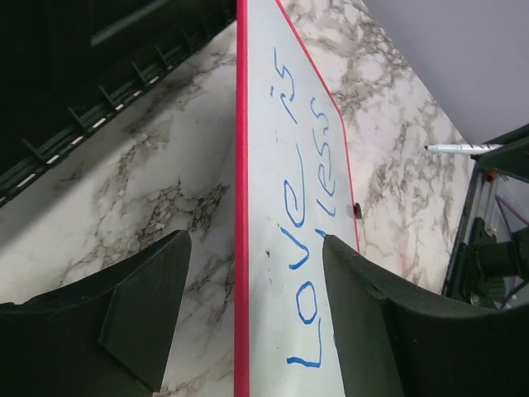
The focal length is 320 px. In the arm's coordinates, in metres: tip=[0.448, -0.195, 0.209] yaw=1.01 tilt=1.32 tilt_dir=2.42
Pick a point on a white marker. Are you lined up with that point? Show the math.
White marker: at (467, 149)
Spot straight below the gripper: (233, 252)
Offset right in the picture ~ 0.222 m
Offset up in the picture ~ 0.118 m
Picture right, in the arm's axes = (cos(yaw), sin(yaw)) = (cos(1.01), sin(1.01)) = (0.532, 0.847)
Picture up, in the arm's axes = (-sin(yaw), cos(yaw)) = (-0.847, 0.532)
Move = offset right * picture right + offset up * picture up = 0.222 * (0.532, 0.847) + 0.118 * (-0.847, 0.532) = (0.018, 0.251) m
New position = tip + move = (0.448, -0.195) + (0.018, 0.251) = (0.466, 0.056) m
Length of the move = sqrt(0.018**2 + 0.251**2) = 0.252 m
Lined up (within 0.02 m)? 0.252 >= 0.02, so no
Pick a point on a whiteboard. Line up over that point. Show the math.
Whiteboard: at (294, 188)
Spot straight below the gripper: (233, 252)
Offset right in the picture ~ 0.066 m
Offset up in the picture ~ 0.065 m
Picture right, in the arm's axes = (cos(yaw), sin(yaw)) = (cos(1.01), sin(1.01)) = (0.532, 0.847)
Picture up, in the arm's axes = (-sin(yaw), cos(yaw)) = (-0.847, 0.532)
Move = offset right * picture right + offset up * picture up = 0.066 * (0.532, 0.847) + 0.065 * (-0.847, 0.532) = (-0.020, 0.090) m
New position = tip + move = (0.448, -0.195) + (-0.020, 0.090) = (0.428, -0.105) m
Length of the move = sqrt((-0.020)**2 + 0.090**2) = 0.092 m
Lined up to begin with (within 0.02 m)? 0.092 >= 0.02, so no
